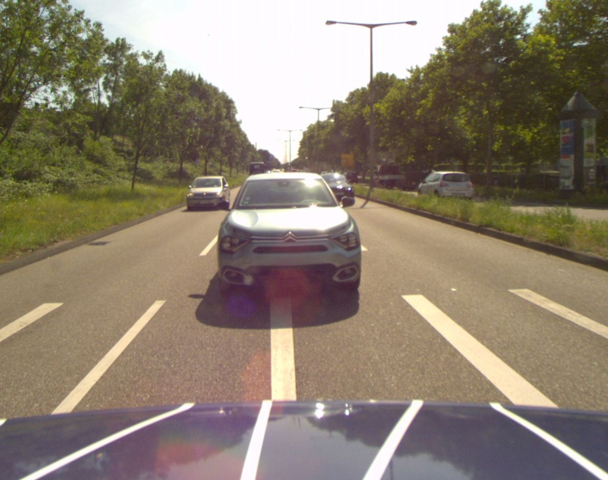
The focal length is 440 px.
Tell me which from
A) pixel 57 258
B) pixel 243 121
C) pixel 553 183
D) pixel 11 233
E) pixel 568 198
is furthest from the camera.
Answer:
pixel 243 121

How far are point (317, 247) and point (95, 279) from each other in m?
4.22

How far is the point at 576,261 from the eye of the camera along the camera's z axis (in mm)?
7410

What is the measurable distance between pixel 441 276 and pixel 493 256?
6.58ft

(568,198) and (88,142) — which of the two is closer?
(568,198)

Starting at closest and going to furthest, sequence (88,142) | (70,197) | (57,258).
(57,258) → (70,197) → (88,142)

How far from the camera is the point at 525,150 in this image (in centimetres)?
4248

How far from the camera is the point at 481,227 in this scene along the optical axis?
10.5 meters

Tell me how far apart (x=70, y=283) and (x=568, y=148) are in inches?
910

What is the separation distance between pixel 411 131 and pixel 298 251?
42433 millimetres

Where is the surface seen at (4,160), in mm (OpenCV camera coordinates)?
(-12798, -3363, 17631)

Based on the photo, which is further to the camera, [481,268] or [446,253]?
[446,253]

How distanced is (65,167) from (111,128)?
1499 centimetres

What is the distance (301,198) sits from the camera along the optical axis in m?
7.01

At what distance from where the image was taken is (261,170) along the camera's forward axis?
219 ft

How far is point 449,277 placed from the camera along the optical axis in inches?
278

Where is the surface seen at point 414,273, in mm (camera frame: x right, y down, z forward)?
(1676, 487, 7236)

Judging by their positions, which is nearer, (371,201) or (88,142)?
(371,201)

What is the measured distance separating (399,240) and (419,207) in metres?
4.96

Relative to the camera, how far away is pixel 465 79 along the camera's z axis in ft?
90.3

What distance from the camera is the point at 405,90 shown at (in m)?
44.4

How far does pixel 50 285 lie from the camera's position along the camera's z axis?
6.88 metres

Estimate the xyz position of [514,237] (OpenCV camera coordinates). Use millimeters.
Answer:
(4166, -99, 9382)
